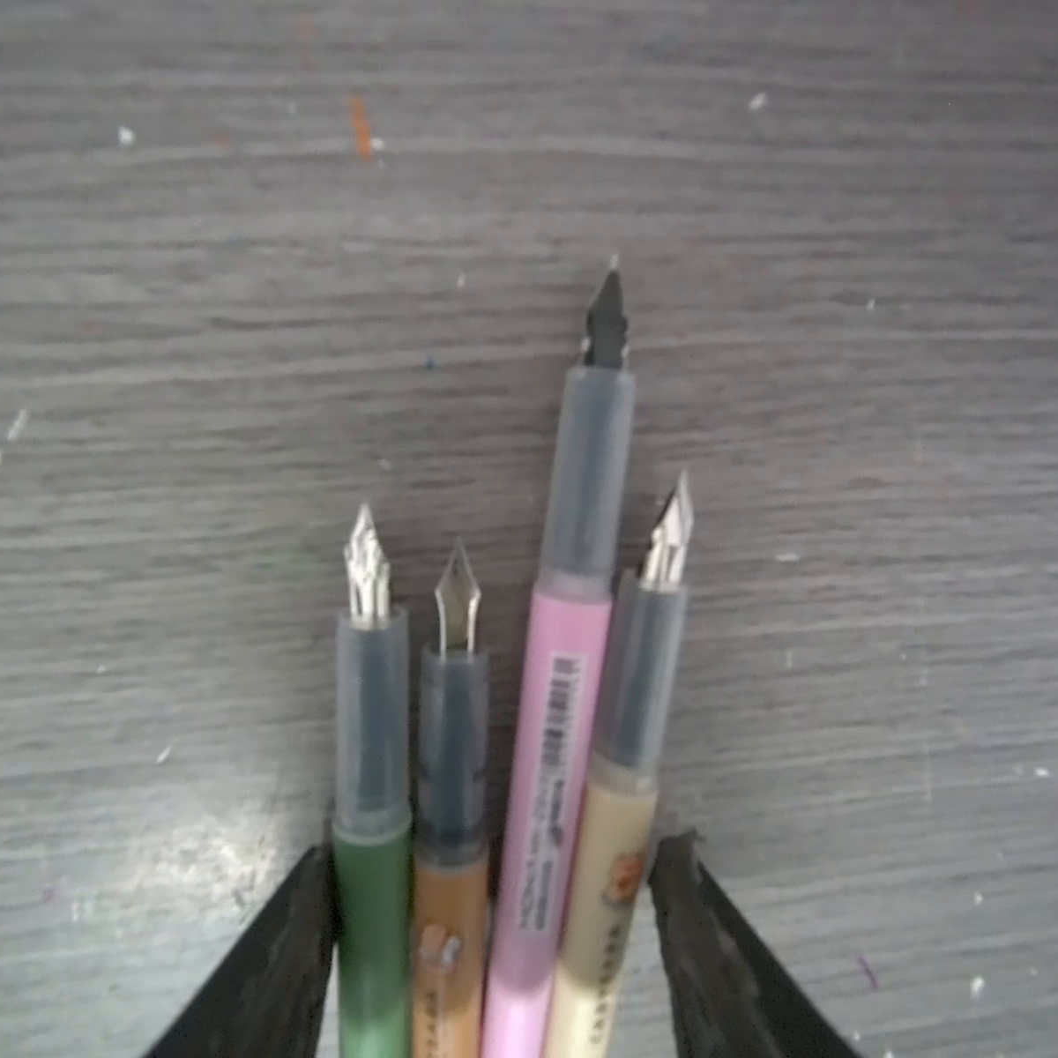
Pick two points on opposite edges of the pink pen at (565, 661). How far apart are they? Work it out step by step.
Physical size ≈ 1.1 cm
Endpoints: (526, 656), (601, 667)
Apparent size = √((601 - 526)² + (667 - 656)²) = 76 px
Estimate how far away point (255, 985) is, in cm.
6.5
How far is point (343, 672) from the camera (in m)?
0.08
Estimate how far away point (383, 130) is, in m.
0.08
